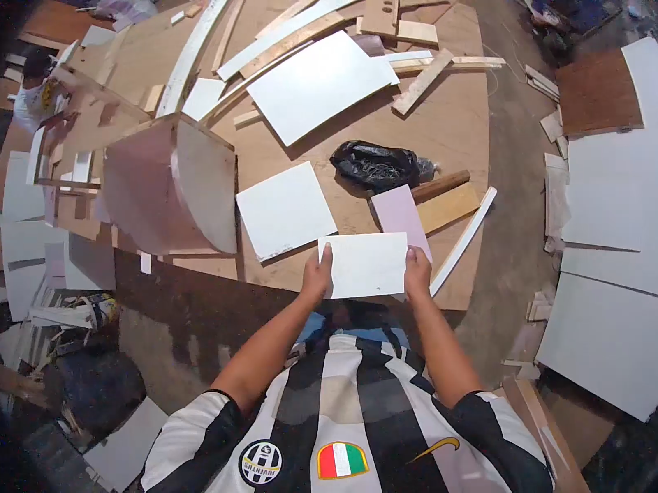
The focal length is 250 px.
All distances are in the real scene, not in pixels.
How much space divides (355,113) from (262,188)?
0.344 meters

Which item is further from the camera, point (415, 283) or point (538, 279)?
point (538, 279)

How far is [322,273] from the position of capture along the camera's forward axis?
56.5cm

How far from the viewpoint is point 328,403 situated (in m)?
0.284

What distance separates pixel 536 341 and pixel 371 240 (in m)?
1.817

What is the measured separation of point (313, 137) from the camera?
0.682 metres

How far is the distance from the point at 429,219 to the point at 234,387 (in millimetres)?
601

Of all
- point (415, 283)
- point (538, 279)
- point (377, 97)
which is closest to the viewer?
point (415, 283)

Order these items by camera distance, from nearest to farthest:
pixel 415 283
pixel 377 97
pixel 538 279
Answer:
pixel 415 283, pixel 377 97, pixel 538 279

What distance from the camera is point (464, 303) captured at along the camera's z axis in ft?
2.281

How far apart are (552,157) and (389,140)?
160.8 cm

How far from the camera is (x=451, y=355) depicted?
42.0 centimetres

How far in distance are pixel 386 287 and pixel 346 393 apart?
0.315 metres

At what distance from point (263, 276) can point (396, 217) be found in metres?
0.404

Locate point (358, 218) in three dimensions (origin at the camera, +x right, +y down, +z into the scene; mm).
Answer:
(81, -78, 685)

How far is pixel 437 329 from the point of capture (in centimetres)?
45.3

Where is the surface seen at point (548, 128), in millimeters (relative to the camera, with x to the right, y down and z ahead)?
(1673, -905, 1227)

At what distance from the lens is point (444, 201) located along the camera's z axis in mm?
633

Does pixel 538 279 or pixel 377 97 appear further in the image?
pixel 538 279

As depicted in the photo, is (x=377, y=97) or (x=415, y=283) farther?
(x=377, y=97)

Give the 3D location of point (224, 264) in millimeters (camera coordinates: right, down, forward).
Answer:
(-319, 56, 726)

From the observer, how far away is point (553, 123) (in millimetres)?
1215

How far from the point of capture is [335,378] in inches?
13.42
